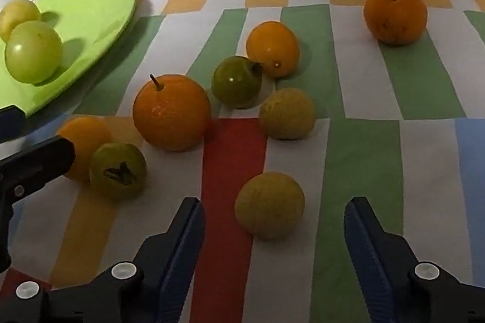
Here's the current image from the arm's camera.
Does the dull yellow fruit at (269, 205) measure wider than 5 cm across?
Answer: no
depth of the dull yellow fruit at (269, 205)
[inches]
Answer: I'd say 5.1 in.
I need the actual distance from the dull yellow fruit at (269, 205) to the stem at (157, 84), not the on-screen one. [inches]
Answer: I get 3.1 in.
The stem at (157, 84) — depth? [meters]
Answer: That's 0.159 m.
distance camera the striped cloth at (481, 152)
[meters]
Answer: Maybe 0.155 m.
